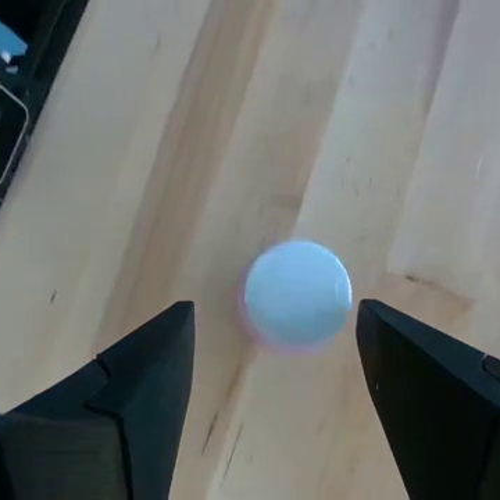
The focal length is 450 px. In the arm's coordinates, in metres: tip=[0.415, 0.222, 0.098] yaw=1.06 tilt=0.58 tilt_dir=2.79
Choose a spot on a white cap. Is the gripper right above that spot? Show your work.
White cap: at (296, 304)
Where the gripper would land: (286, 325)
Offset right in the image ≈ 0.002 m
Offset up in the image ≈ 0.006 m
Image right, in the arm's axes = (cos(yaw), sin(yaw)) = (cos(1.06), sin(1.06)) = (0.489, 0.872)
Image up, in the arm's axes = (-sin(yaw), cos(yaw)) = (-0.872, 0.489)
Move = offset right × image right + offset up × image up = 0.002 × (0.489, 0.872) + 0.006 × (-0.872, 0.489) = (-0.004, 0.005) m
Target = tip + move = (0.415, 0.222) + (-0.004, 0.005) = (0.411, 0.227) m
Length of the move = √((-0.004)² + 0.005²) = 0.006 m
Lined up (within 0.02 m)? 0.006 < 0.02, so yes
